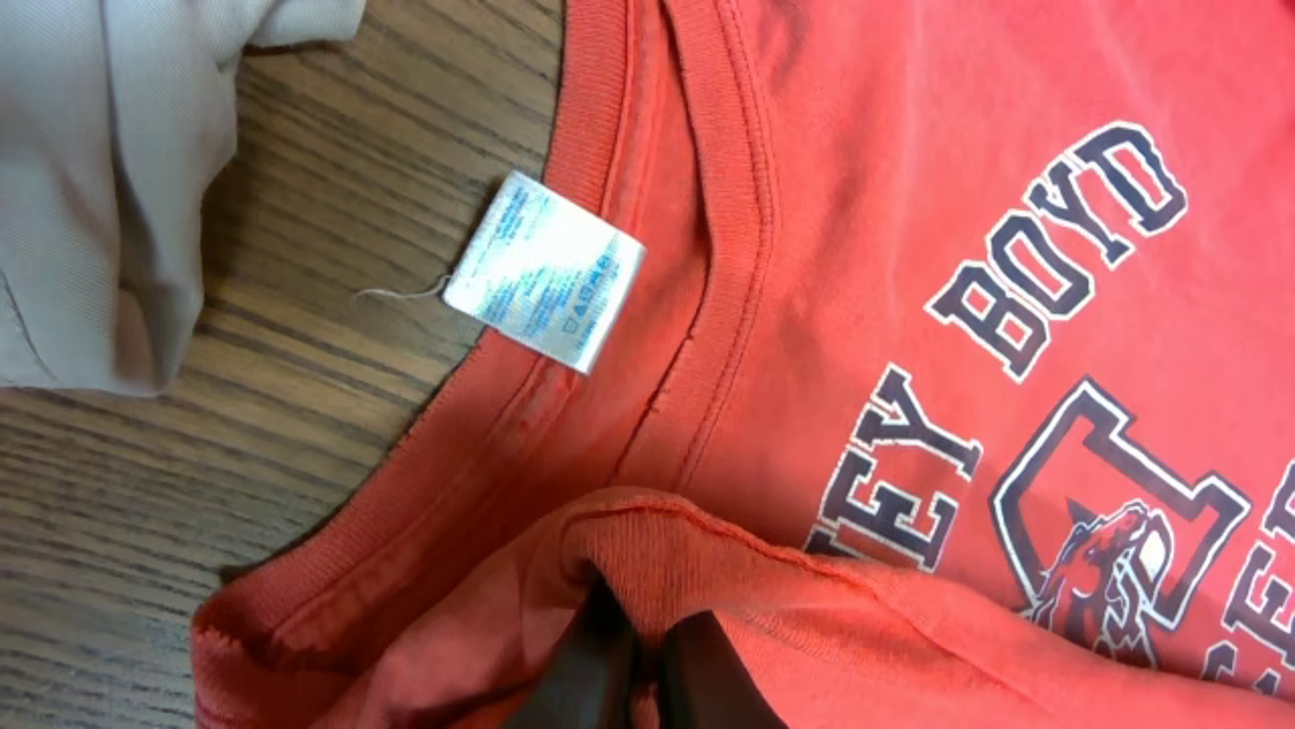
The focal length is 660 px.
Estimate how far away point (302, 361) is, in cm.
13.7
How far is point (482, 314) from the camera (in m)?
0.145
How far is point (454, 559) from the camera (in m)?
0.148
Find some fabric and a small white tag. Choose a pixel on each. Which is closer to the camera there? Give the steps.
Fabric: pixel (114, 67), depth ~ 9.3 cm
Small white tag: pixel (547, 270), depth ~ 14.7 cm
Comparison: 9.3 < 14.7
Closer: fabric
